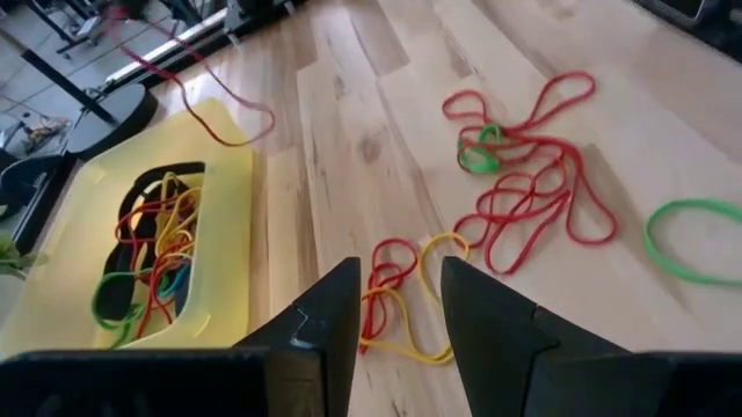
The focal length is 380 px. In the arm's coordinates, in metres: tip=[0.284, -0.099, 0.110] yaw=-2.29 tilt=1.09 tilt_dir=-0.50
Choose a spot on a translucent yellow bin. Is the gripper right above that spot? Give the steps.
Translucent yellow bin: pixel (50, 323)
Where the gripper would land: (482, 382)
Gap right in the picture ≈ -0.334 m
Gap up in the picture ≈ 0.070 m
Picture right, in the arm's axes = (cos(yaw), sin(yaw)) = (cos(-2.29), sin(-2.29)) = (-0.659, -0.752)
Picture up, in the arm's axes = (-sin(yaw), cos(yaw)) = (0.752, -0.659)
Move = gap right * picture right + gap up * picture up = -0.334 * (-0.659, -0.752) + 0.070 * (0.752, -0.659) = (0.273, 0.205) m
Target = tip + move = (0.284, -0.099) + (0.273, 0.205) = (0.557, 0.106) m
Length of the move = sqrt(0.273^2 + 0.205^2) = 0.341 m
Lined up (within 0.02 m)? 0.341 >= 0.02, so no
